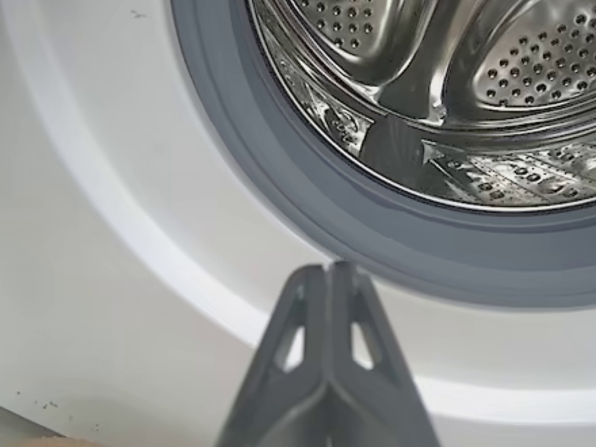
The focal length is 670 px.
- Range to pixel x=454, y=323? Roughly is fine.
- 16 in
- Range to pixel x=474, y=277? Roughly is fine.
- 15 in
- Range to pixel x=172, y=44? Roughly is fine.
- 14 in
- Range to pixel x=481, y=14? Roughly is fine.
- 27 in
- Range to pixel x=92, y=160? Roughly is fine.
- 15 in
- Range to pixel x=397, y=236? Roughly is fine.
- 15 in
